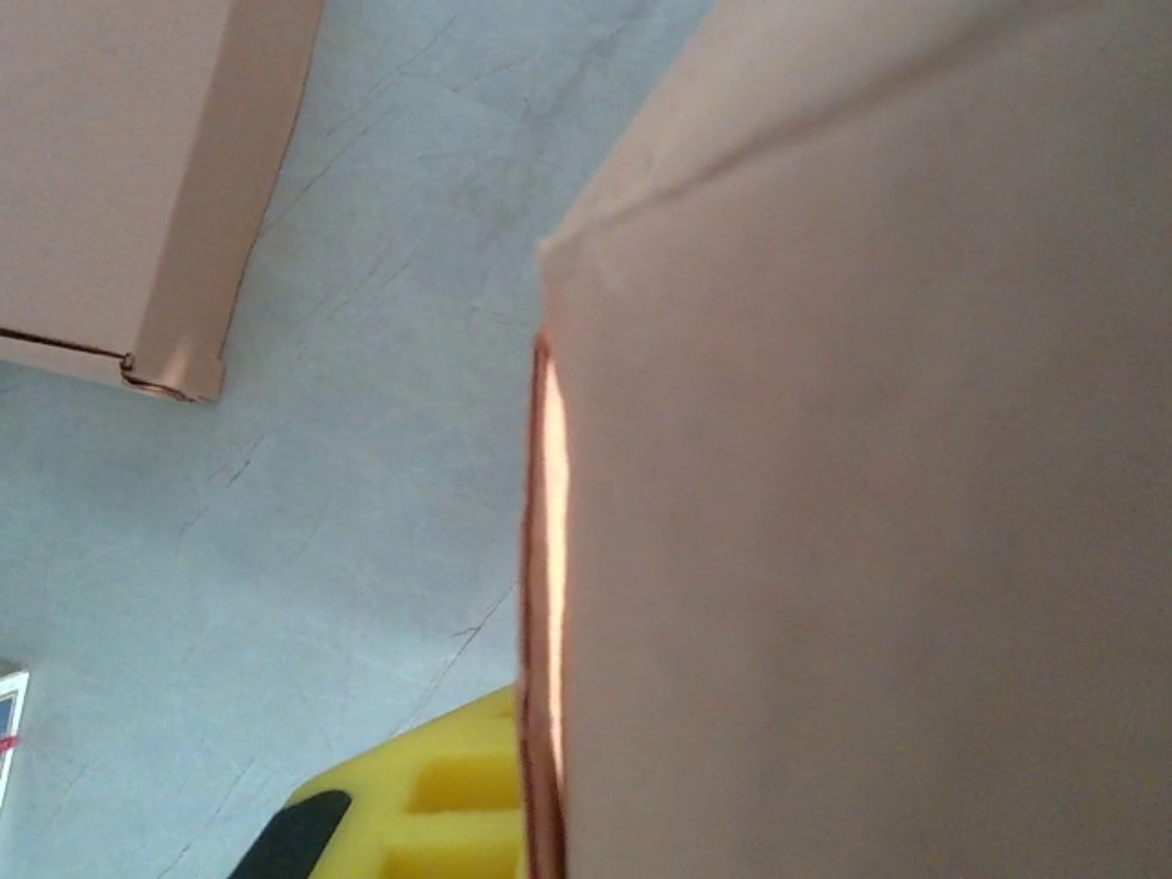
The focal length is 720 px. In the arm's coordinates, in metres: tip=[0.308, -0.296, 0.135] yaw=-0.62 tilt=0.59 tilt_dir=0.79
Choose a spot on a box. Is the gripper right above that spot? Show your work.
Box: at (149, 114)
Going straight down, the gripper lands at: (537, 617)
Error right in the image ~ -0.093 m
Error up in the image ~ 0.119 m
Image right, in the arm's axes = (cos(yaw), sin(yaw)) = (cos(-0.62), sin(-0.62)) = (0.814, -0.581)
Image up, in the arm's axes = (-sin(yaw), cos(yaw)) = (0.581, 0.814)
Move = error right * image right + error up * image up = -0.093 * (0.814, -0.581) + 0.119 * (0.581, 0.814) = (-0.007, 0.151) m
New position = tip + move = (0.308, -0.296) + (-0.007, 0.151) = (0.301, -0.145) m
Distance to move = sqrt((-0.007)**2 + 0.151**2) = 0.151 m
Lined up (within 0.02 m)? 0.151 >= 0.02, so no
